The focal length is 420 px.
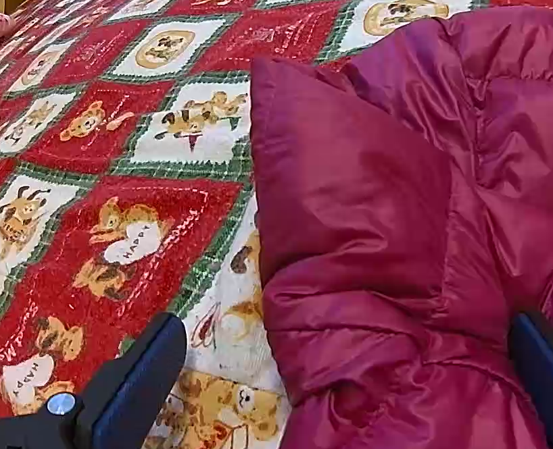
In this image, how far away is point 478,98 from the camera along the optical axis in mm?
117

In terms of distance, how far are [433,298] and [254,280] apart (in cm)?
6.5

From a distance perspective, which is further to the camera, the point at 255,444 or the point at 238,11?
the point at 238,11

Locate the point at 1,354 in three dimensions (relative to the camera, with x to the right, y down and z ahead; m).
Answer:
(-0.130, 0.061, 0.156)

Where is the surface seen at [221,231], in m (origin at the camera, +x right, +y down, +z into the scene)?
(-0.022, 0.003, 0.163)

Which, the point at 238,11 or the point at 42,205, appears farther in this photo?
the point at 238,11

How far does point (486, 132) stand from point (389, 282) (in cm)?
6.1

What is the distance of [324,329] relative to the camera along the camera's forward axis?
0.282 ft

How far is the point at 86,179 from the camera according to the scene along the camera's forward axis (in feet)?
0.73

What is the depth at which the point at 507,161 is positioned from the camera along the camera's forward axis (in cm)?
10.5

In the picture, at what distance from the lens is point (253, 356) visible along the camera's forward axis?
122mm

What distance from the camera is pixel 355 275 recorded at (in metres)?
0.09

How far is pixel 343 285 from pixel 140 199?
0.14 meters

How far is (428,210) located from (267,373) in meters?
0.07

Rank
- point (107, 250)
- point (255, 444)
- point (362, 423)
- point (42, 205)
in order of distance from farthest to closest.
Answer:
point (42, 205)
point (107, 250)
point (255, 444)
point (362, 423)

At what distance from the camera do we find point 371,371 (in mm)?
78

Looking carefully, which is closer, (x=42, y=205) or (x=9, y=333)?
(x=9, y=333)

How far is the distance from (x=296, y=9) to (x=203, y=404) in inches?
10.57

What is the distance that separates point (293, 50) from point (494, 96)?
15.3cm

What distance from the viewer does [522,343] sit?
3.35 inches

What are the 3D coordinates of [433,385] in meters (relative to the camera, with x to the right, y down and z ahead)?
(0.030, 0.033, 0.076)

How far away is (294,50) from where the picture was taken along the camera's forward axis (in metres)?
0.24

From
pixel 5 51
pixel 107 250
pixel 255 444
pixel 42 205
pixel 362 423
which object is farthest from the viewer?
pixel 5 51
